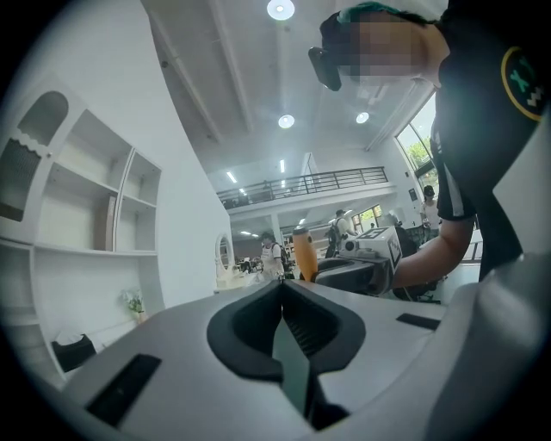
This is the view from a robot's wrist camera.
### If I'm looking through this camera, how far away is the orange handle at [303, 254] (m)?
I'd say 0.159 m.

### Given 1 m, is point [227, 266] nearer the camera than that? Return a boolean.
false

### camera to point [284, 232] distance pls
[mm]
It's 5608 mm away.

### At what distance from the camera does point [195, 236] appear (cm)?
It's about 157.7 cm away.

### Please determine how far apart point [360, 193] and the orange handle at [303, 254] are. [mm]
It comes to 5430 mm.

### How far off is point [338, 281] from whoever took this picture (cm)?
I'd say 15.5 cm.

